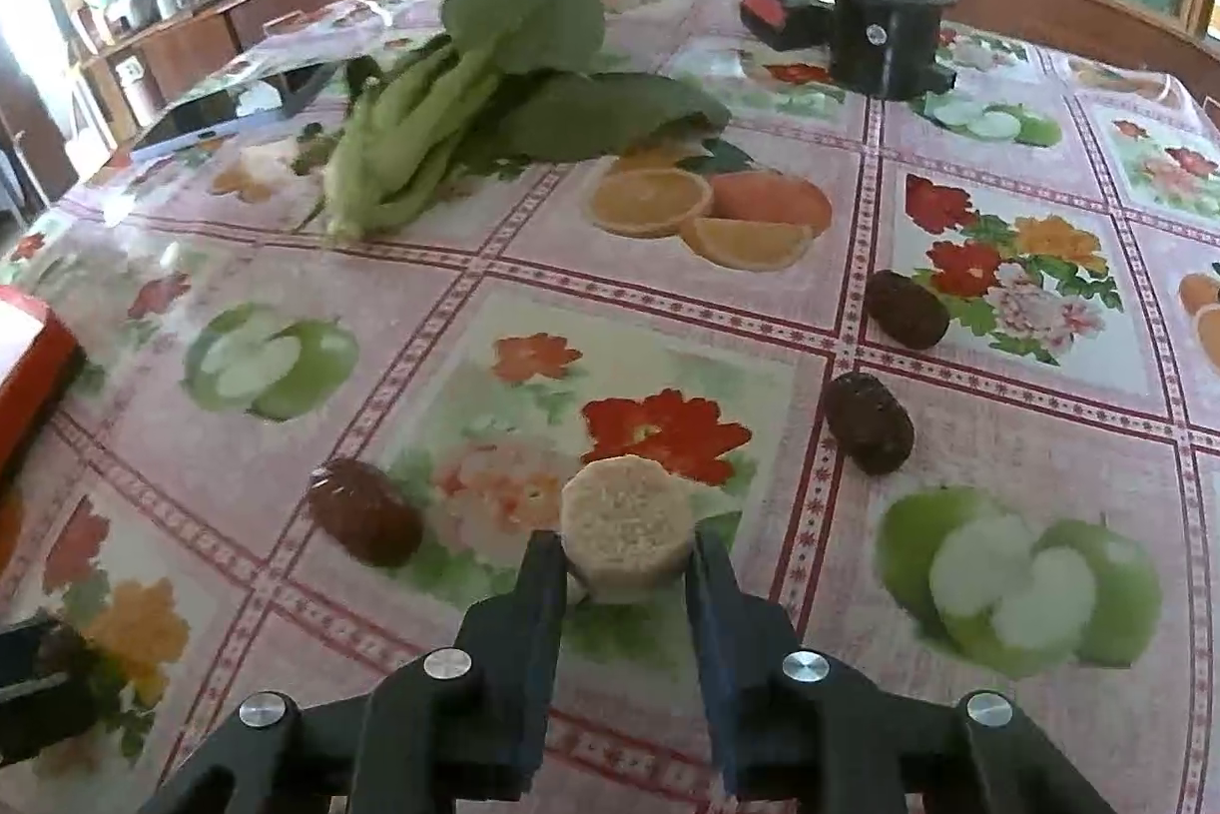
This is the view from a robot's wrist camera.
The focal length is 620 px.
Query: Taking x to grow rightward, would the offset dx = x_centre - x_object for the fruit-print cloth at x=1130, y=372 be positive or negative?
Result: negative
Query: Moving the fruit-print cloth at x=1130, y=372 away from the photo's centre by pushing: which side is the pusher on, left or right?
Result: left
